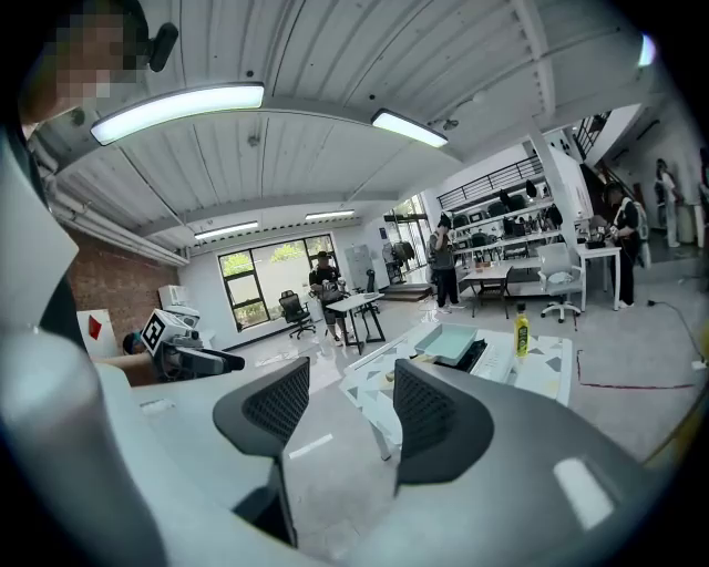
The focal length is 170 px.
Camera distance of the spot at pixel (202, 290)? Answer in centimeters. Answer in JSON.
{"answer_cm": 369.2}
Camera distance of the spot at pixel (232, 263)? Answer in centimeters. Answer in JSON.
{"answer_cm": 426.4}
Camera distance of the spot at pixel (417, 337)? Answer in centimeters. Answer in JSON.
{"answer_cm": 85.7}
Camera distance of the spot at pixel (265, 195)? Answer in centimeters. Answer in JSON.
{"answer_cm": 261.8}
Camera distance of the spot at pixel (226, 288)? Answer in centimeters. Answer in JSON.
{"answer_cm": 414.7}
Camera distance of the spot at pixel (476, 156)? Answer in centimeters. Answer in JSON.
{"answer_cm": 234.8}
